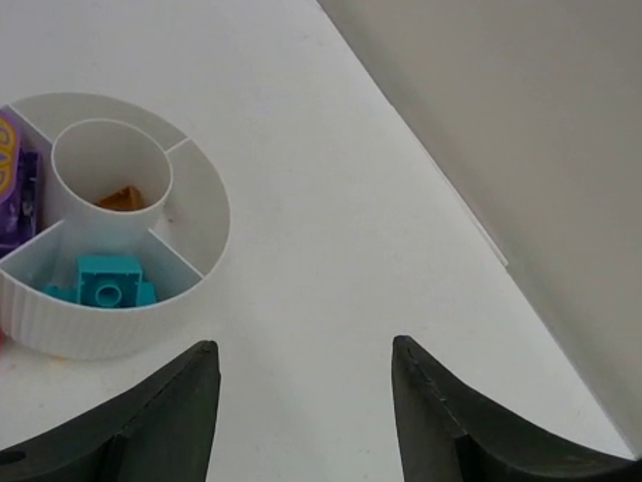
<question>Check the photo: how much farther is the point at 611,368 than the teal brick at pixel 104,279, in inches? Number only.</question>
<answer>11.8</answer>
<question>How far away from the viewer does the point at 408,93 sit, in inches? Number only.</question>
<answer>27.2</answer>
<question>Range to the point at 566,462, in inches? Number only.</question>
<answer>2.5</answer>
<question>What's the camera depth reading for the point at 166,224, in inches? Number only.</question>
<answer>14.9</answer>
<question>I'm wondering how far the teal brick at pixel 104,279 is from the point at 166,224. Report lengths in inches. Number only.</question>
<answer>3.7</answer>
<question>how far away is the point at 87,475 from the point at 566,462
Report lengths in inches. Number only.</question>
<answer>2.3</answer>
